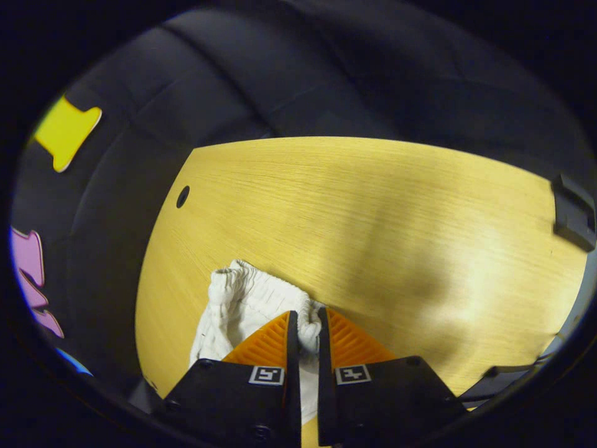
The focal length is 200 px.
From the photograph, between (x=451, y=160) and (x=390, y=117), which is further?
(x=390, y=117)

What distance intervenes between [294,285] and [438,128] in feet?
1.748

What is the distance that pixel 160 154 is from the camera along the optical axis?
41.1 cm

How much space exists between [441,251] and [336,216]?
0.303 feet

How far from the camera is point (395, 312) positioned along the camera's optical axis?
0.377ft

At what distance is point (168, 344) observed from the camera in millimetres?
256

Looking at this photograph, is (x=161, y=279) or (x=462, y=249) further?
(x=161, y=279)

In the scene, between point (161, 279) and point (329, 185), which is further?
point (161, 279)

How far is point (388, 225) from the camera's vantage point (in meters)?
0.142

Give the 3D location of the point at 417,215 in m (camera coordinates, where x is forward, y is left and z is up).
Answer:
(0.132, -0.090, 0.008)

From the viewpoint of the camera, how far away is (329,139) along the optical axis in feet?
0.680

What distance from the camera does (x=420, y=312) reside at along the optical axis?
10.5 cm

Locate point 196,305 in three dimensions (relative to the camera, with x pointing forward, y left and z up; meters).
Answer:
(0.235, 0.146, -0.129)

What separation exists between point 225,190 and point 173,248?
6.74 inches

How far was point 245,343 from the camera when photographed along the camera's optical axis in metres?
0.089

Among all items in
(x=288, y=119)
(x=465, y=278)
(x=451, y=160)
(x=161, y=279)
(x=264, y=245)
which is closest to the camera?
(x=465, y=278)

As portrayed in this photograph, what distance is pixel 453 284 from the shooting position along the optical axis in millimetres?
100

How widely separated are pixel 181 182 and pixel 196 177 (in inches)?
3.16

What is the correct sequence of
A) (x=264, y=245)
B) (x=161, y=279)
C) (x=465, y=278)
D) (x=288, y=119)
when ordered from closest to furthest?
(x=465, y=278) < (x=264, y=245) < (x=161, y=279) < (x=288, y=119)

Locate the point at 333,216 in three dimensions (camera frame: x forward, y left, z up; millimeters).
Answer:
(170, -30, 7)

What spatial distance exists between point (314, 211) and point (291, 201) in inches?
1.24

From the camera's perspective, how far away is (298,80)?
1.239ft

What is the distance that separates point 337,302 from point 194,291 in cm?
21.4
